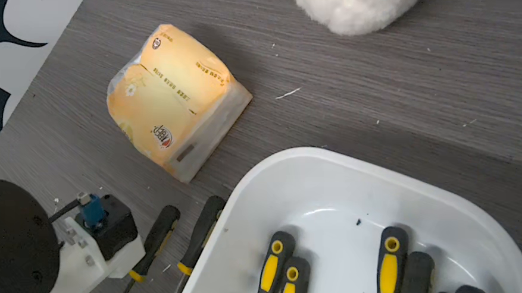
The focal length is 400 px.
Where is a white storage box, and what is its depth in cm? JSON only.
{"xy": [321, 194], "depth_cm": 26.9}
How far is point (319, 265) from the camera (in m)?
0.270
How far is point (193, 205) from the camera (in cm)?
35.2
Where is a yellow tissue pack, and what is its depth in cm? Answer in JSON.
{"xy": [178, 100], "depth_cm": 35.4}
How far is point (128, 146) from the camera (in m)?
0.432
